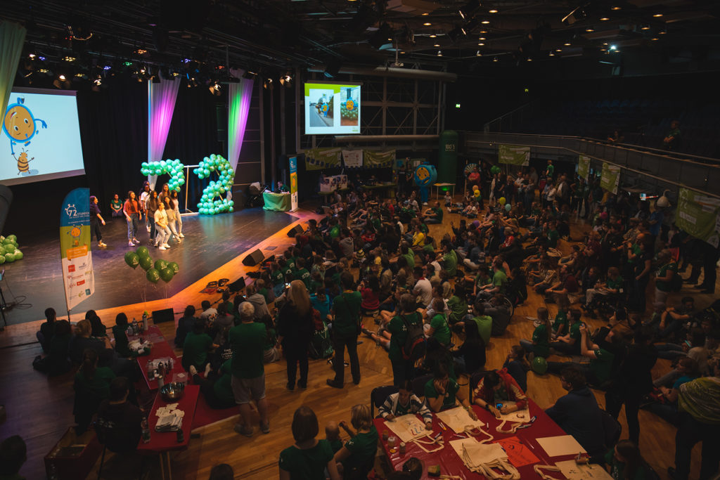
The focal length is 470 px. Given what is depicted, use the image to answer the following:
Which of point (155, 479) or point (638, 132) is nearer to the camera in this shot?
point (155, 479)

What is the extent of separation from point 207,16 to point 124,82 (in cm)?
907

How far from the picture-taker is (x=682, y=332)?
21.6 feet

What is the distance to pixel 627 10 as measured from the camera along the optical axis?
936 centimetres

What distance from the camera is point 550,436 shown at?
360 centimetres

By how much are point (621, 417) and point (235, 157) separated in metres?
14.2

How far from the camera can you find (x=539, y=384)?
5.84 m

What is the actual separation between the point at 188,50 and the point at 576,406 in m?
10.4

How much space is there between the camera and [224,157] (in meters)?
16.5

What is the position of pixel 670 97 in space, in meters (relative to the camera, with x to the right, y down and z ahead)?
(11.26, -5.18, 16.89)

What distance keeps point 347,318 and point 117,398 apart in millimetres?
2335

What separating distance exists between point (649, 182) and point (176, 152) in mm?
13274

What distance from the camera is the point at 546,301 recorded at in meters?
8.67

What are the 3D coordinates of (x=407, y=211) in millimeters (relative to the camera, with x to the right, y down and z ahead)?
(1435, -872, 14078)

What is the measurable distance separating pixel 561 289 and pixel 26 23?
9.81 m

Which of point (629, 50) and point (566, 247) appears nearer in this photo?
point (566, 247)

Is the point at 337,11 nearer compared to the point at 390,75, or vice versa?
the point at 337,11

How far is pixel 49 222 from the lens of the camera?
12.4 metres

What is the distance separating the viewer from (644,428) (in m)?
4.96

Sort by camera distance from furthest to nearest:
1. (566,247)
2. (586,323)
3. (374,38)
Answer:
(566,247), (374,38), (586,323)

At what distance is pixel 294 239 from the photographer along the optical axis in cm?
1275

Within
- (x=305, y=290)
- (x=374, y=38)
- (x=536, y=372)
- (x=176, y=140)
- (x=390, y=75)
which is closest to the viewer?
(x=305, y=290)

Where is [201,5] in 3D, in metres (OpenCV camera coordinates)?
(-1.98, -2.92, 5.81)
